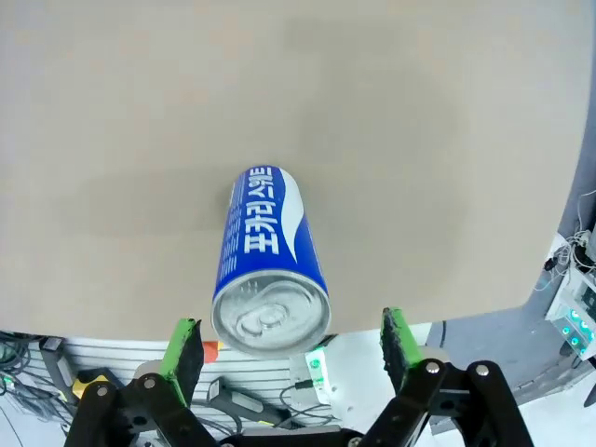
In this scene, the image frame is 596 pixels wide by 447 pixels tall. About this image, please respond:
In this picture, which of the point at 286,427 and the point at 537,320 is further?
the point at 537,320

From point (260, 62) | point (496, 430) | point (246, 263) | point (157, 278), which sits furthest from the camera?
point (157, 278)

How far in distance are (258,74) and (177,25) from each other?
2.64 inches

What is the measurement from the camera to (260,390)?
0.580 metres

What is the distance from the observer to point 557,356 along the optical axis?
220.1 cm

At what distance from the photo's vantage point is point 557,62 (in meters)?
0.215

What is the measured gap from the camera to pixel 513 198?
0.915 ft

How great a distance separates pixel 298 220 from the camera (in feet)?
0.580

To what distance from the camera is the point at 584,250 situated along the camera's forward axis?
5.076 feet

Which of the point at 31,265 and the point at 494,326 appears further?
the point at 494,326

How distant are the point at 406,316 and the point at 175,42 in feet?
1.072

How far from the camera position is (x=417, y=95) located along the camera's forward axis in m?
0.227

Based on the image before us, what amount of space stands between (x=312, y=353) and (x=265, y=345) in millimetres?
388

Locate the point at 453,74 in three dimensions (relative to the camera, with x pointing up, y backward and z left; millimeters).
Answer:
(120, -220, -119)

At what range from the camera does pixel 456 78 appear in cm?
22.2

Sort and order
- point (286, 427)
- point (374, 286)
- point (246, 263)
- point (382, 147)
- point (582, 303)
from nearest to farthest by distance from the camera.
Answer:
point (246, 263) < point (382, 147) < point (374, 286) < point (286, 427) < point (582, 303)

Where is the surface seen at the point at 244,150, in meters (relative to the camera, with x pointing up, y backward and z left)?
(0.058, -0.235, 0.039)

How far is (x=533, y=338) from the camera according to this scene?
6.479 ft

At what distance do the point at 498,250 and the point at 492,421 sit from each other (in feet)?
0.912

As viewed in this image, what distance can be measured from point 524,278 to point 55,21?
526mm

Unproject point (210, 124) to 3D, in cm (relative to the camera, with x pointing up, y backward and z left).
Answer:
(7.5, -22.3, 6.2)

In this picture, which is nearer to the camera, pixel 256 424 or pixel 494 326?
pixel 256 424

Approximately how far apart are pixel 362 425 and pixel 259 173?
339mm
